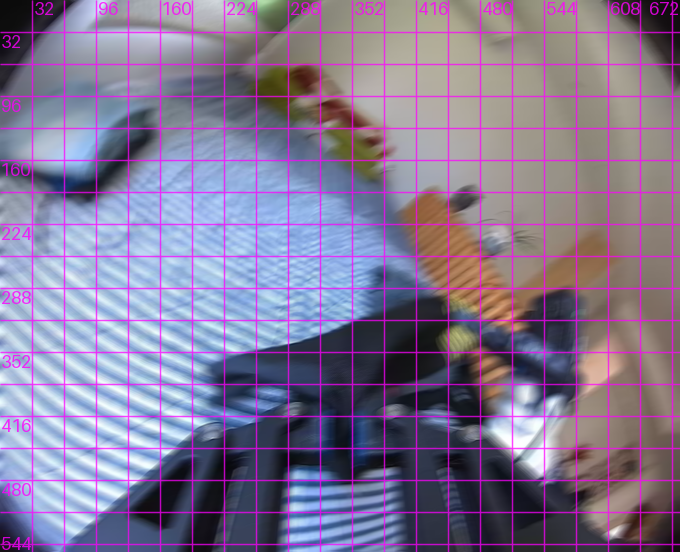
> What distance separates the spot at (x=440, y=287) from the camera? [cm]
104.6 cm.
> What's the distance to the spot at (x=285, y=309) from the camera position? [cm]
39.9 cm.
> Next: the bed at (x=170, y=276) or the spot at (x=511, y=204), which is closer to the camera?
The bed at (x=170, y=276).
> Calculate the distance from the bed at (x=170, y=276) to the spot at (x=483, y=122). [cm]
192.3 cm.
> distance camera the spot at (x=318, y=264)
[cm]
52.7 cm.
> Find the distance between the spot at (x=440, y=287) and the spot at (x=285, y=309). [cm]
82.4 cm.
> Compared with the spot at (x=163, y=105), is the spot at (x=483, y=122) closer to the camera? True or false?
False.
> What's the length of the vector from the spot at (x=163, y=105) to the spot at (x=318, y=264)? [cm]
61.4 cm.
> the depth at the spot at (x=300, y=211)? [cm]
60.2 cm.
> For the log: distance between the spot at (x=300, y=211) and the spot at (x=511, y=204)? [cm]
188.0 cm.
